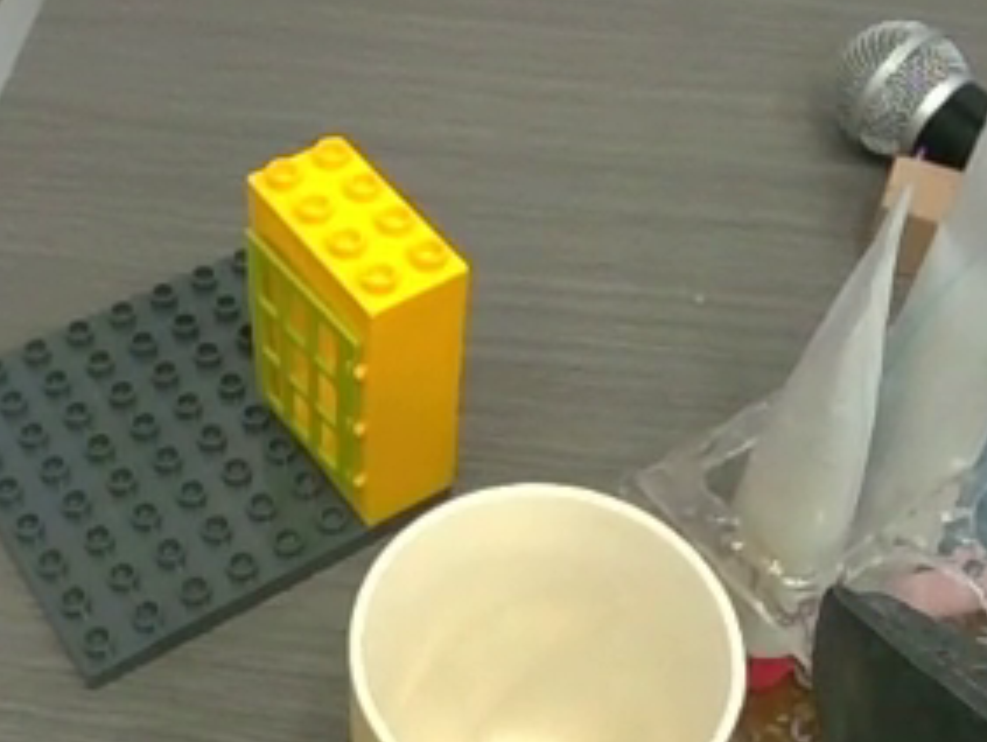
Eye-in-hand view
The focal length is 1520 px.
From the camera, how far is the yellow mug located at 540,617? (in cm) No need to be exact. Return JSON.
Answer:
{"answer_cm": 36}
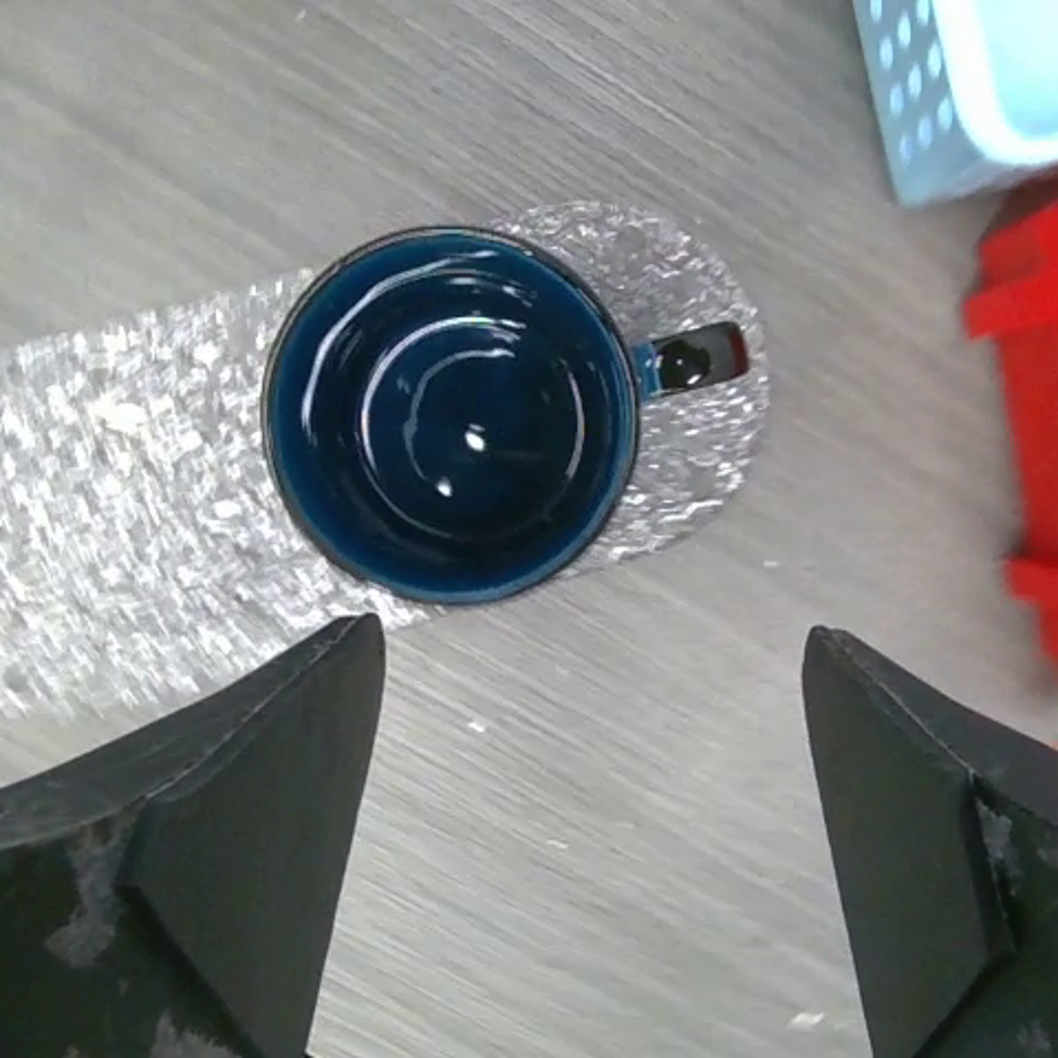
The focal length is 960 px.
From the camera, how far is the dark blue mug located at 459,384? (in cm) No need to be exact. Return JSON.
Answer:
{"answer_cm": 29}
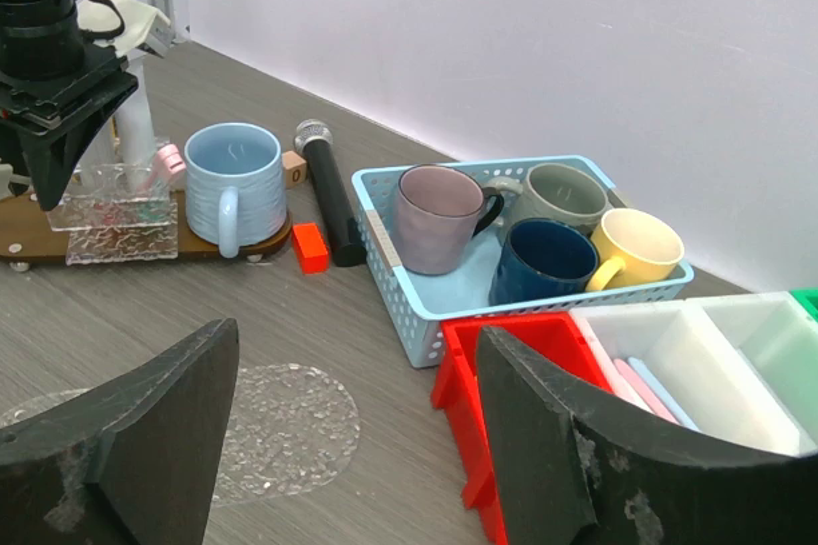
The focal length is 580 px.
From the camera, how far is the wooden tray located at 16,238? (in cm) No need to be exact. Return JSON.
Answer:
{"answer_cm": 55}
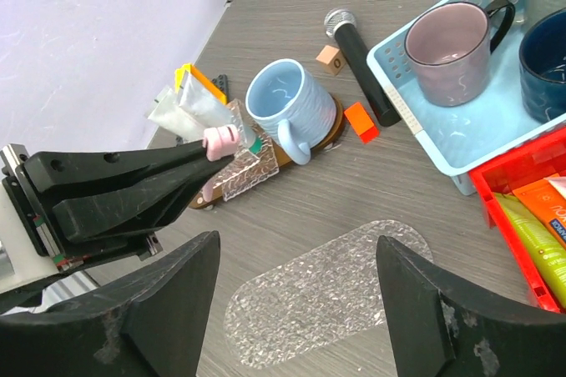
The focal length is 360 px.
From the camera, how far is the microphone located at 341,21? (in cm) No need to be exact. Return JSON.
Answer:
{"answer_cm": 55}
